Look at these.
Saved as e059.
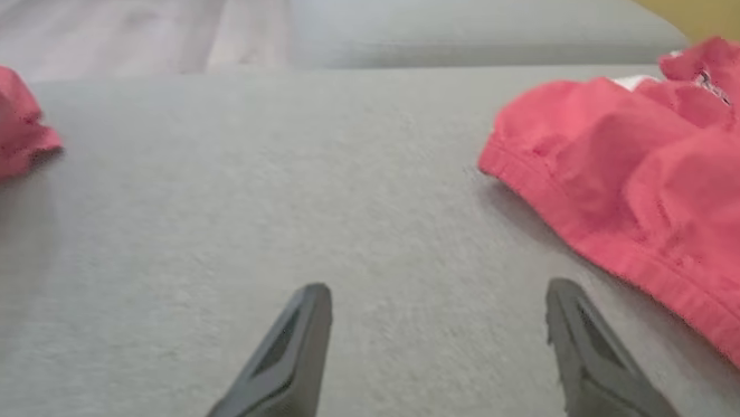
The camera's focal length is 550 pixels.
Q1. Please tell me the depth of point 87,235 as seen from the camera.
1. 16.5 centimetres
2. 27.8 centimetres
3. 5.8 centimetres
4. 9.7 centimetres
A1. 2.

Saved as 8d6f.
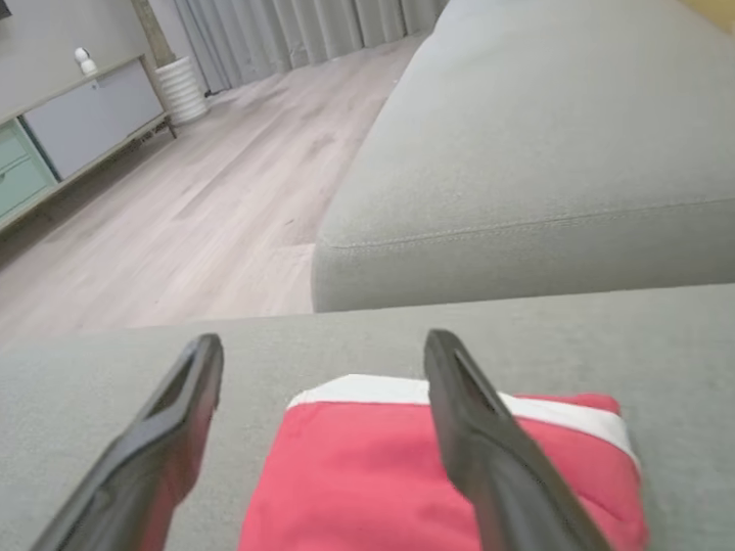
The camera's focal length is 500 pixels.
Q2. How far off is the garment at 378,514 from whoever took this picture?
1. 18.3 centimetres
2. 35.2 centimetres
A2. 1.

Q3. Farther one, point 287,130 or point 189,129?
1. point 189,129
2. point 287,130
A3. 1.

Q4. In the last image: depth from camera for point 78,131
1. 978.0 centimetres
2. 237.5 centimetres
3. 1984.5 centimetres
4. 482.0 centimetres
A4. 2.

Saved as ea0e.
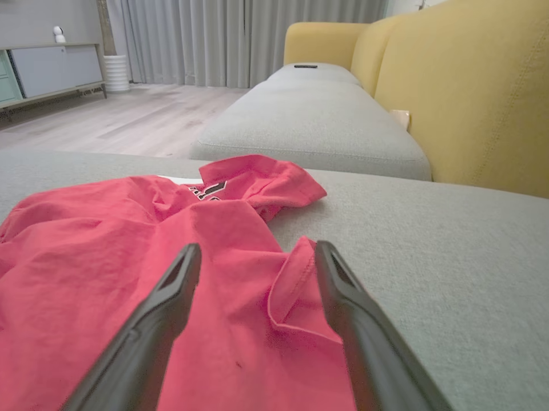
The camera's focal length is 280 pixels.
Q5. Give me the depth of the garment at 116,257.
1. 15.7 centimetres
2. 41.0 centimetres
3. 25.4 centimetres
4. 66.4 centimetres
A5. 1.

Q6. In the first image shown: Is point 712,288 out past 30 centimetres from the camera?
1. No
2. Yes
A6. 1.

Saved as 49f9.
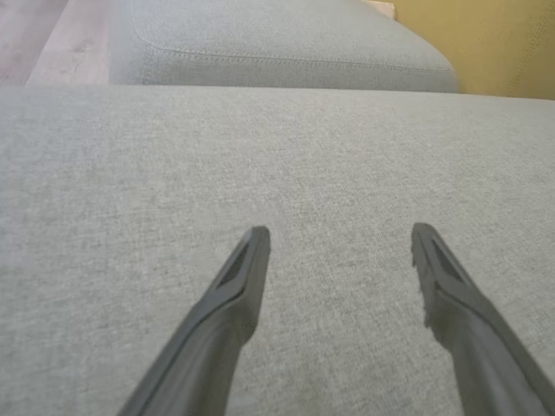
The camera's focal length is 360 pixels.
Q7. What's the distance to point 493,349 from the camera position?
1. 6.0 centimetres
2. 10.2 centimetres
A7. 1.

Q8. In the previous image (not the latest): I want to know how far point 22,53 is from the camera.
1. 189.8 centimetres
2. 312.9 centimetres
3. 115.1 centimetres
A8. 1.

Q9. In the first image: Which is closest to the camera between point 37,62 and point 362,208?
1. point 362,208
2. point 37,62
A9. 1.

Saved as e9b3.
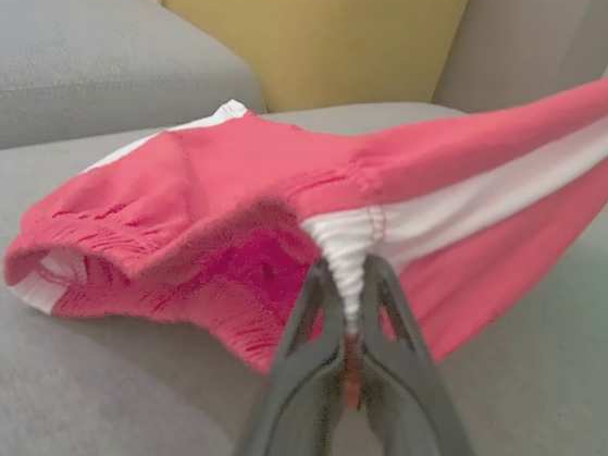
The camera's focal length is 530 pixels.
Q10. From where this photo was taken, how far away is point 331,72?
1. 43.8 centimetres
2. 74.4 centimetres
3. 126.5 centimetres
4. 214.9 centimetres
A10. 2.

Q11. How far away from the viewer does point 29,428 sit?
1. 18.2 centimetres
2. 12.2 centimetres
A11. 1.

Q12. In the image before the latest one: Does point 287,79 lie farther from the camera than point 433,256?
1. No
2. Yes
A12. 2.

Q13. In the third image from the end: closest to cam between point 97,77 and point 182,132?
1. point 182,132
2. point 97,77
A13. 1.

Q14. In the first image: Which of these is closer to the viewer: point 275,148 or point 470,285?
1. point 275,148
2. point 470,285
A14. 2.

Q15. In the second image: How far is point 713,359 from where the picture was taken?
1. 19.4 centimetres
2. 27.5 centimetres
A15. 2.

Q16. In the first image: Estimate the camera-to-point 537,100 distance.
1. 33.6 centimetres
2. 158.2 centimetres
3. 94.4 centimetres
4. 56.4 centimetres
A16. 1.

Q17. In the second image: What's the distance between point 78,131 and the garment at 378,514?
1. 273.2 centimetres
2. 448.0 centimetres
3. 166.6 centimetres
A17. 1.

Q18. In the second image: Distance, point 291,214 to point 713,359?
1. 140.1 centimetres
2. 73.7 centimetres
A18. 1.

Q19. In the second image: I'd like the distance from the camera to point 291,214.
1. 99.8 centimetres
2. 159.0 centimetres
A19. 2.

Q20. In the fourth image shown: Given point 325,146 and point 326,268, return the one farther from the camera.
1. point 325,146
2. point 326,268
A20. 1.

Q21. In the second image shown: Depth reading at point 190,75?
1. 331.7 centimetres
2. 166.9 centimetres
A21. 1.

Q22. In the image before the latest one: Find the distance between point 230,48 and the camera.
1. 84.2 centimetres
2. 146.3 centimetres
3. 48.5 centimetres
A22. 3.

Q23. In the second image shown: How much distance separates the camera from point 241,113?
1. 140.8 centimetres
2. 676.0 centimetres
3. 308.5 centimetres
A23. 3.

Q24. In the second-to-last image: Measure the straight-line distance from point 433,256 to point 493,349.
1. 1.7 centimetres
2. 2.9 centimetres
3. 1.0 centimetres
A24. 2.

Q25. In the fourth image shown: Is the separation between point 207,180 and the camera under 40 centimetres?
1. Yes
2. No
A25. 1.

